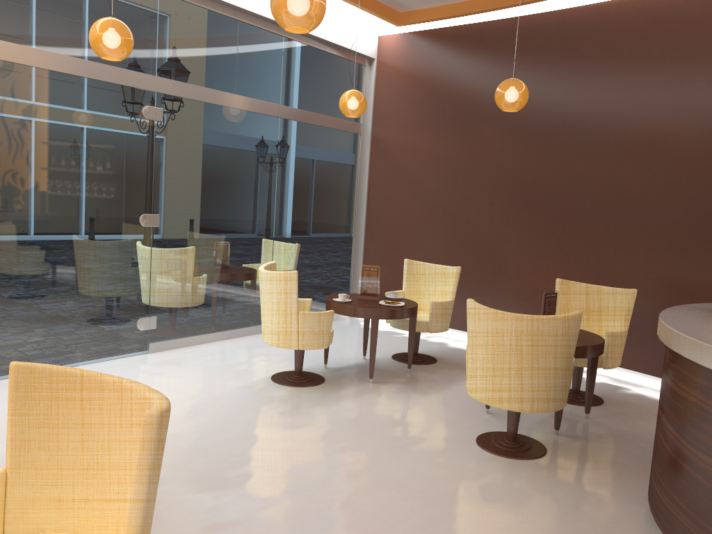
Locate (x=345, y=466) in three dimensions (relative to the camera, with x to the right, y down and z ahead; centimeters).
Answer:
(-6, 122, 377)

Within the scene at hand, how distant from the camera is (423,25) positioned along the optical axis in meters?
7.84

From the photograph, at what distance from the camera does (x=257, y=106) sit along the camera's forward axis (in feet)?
22.2

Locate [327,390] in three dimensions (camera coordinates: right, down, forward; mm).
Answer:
(-245, 1047, 5231)

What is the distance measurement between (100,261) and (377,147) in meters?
4.09

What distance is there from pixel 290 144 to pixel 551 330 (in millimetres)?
4370

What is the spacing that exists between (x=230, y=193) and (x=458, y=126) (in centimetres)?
291

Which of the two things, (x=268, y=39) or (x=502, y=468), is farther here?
(x=268, y=39)

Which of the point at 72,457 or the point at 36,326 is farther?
the point at 36,326

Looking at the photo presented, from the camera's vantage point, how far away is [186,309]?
633 cm

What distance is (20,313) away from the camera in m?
5.01

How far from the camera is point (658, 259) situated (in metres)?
5.96

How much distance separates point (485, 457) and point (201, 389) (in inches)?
92.5

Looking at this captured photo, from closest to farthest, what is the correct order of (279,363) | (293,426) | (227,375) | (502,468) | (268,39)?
(502,468), (293,426), (227,375), (279,363), (268,39)

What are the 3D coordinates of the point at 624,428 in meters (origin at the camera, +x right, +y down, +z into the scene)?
(2.07, 1.25, 4.76)

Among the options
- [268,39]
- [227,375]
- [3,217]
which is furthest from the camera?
[268,39]

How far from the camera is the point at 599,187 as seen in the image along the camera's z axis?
6399 mm

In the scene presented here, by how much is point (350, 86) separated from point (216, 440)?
5.33 m

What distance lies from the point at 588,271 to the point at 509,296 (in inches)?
39.0

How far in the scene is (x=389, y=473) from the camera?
3.71 meters

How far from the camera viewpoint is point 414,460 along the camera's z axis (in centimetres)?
392

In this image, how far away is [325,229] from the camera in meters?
7.93
